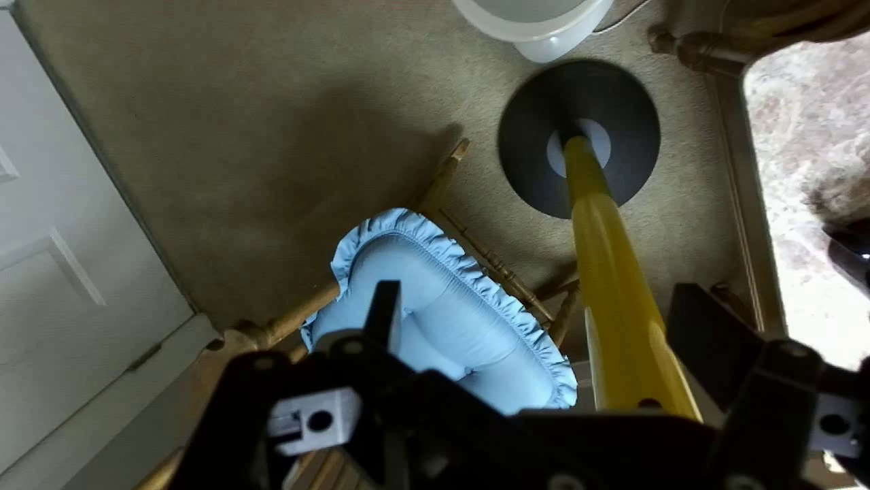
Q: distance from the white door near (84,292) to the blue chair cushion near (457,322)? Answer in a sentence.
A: The white door near (84,292) and the blue chair cushion near (457,322) sit about 999mm from each other.
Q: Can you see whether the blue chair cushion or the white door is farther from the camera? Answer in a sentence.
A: Seen from the camera, of the blue chair cushion and the white door the further one is the white door.
